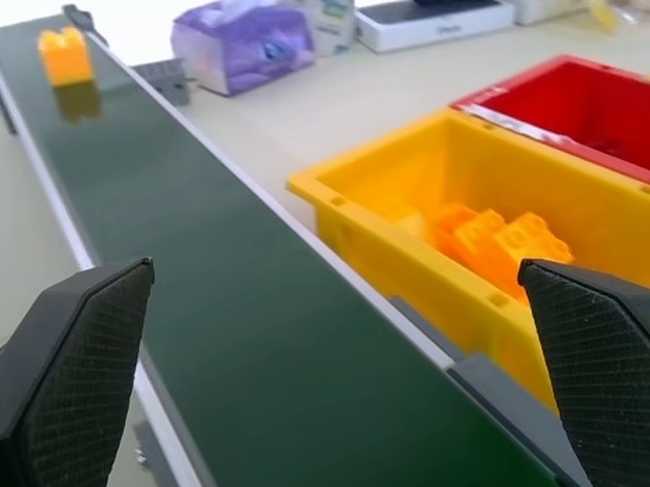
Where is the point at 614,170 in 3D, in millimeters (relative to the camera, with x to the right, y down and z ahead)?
(135, -34, 264)

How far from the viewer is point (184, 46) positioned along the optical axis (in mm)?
541

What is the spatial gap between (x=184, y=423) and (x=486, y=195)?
0.729 ft

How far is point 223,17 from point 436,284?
0.42 meters

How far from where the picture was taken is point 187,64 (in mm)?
548

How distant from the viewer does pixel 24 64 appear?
1.448 feet

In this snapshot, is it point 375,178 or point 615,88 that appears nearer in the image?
point 375,178

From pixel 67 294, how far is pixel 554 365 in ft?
0.26

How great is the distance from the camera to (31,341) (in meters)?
0.07

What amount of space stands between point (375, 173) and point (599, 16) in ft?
1.54

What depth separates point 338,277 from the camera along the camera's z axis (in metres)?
0.21

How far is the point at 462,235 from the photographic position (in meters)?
0.29

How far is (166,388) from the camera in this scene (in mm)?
166

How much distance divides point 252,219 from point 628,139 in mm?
264

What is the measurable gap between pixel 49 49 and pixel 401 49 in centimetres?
37.0

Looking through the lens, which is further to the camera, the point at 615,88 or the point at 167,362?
the point at 615,88

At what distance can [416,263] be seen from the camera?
0.21m

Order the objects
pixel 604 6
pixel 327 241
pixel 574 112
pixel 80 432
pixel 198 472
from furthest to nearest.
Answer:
pixel 604 6 → pixel 574 112 → pixel 327 241 → pixel 198 472 → pixel 80 432

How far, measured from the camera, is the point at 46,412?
0.195 ft

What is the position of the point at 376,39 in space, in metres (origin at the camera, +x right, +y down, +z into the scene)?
(0.056, -0.225, 0.602)

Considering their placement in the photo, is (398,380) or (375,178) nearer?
(398,380)

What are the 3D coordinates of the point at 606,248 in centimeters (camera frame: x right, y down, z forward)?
(13.5, 0.2, 27.2)

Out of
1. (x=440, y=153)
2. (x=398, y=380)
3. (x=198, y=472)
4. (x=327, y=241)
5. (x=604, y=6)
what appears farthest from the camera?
(x=604, y=6)
